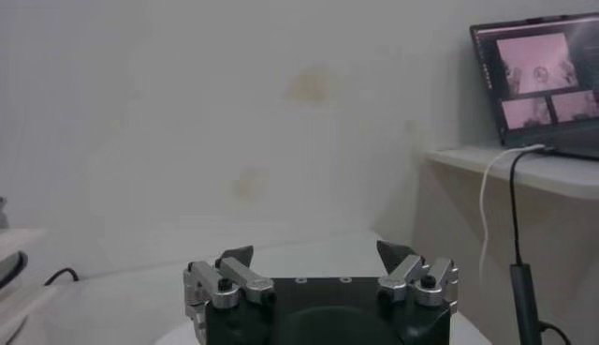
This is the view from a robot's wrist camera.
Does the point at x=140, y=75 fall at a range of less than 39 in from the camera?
Yes.
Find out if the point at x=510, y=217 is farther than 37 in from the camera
No.
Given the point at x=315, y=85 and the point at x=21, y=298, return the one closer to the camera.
The point at x=21, y=298.
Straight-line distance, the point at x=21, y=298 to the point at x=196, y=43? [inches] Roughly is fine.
Around 18 in.
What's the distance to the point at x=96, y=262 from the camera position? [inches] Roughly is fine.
Around 24 in.
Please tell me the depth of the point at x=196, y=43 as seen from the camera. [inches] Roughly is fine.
Around 22 in.
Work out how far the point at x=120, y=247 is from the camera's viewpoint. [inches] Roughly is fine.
Around 24 in.
